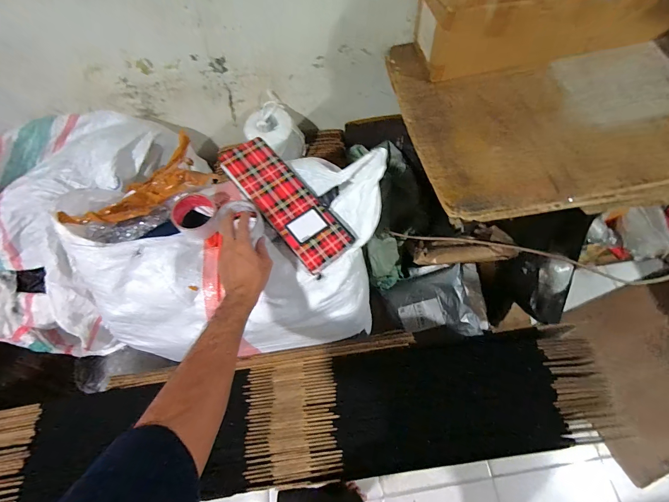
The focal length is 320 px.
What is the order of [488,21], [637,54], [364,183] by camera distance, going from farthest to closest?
[637,54] → [488,21] → [364,183]

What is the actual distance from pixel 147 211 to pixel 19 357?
2.826ft

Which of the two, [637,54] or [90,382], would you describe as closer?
[637,54]

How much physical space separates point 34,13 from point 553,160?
129.8cm

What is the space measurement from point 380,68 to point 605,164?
65.9 centimetres

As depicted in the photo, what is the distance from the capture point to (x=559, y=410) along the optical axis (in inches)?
28.37

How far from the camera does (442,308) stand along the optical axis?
46.22 inches

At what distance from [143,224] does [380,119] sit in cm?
86.6

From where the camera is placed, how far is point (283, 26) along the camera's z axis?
885 mm

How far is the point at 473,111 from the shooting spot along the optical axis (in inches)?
31.09

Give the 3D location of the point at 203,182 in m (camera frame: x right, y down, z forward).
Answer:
(-0.282, -0.148, 0.696)

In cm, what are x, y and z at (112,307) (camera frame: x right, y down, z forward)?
(-43.2, 10.9, 62.9)

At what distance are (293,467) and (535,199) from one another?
77.1 centimetres

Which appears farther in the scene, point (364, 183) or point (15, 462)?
point (15, 462)

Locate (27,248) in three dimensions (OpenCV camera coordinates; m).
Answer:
(-0.753, -0.006, 0.792)

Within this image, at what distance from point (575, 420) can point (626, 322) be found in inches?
39.12

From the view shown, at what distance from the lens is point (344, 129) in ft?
3.856

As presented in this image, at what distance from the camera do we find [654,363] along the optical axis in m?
1.328

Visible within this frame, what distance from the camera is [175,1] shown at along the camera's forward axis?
780 mm

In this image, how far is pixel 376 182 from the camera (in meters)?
0.630

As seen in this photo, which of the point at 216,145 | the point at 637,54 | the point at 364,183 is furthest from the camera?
the point at 216,145

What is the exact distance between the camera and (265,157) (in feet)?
2.232

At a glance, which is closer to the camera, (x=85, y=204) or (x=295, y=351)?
(x=85, y=204)
